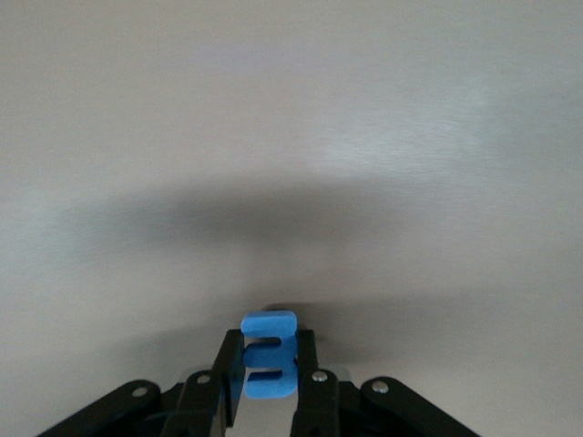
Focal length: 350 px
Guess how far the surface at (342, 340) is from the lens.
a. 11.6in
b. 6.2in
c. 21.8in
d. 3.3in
b

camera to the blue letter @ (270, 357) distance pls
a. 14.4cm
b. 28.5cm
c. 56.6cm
a

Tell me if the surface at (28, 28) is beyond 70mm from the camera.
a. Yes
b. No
a

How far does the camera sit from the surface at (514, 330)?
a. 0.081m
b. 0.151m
b

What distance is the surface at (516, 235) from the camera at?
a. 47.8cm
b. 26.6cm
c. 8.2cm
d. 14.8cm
d

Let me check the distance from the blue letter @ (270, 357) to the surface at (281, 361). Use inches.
0.2in

